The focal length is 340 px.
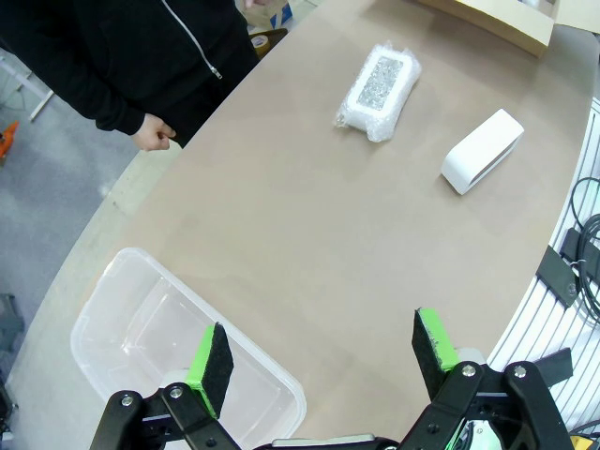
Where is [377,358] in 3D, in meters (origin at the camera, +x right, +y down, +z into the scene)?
(0.106, 0.174, 0.425)

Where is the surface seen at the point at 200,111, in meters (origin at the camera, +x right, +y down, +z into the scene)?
(-0.229, -0.275, 0.734)

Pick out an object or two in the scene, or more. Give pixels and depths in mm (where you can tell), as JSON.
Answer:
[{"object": "clear bin", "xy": [113, 314]}, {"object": "bare clock", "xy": [480, 151], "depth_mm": 399}]

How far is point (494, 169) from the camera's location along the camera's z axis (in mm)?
459

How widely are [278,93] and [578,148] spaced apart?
0.55 meters

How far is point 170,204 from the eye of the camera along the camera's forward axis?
553 mm

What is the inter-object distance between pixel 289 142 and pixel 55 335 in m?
1.91

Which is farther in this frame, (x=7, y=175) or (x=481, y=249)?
(x=7, y=175)

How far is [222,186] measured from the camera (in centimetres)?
54.1

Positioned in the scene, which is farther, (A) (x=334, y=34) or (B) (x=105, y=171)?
(B) (x=105, y=171)

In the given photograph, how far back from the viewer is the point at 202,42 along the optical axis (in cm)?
57.9

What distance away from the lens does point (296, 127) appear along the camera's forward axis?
1.784 feet

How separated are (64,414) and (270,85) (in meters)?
2.08

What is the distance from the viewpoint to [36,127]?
2.08m

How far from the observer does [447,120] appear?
0.49 meters

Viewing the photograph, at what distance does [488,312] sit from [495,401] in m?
0.39

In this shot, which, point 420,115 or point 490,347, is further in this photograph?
point 420,115

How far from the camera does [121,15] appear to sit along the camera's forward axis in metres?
0.45
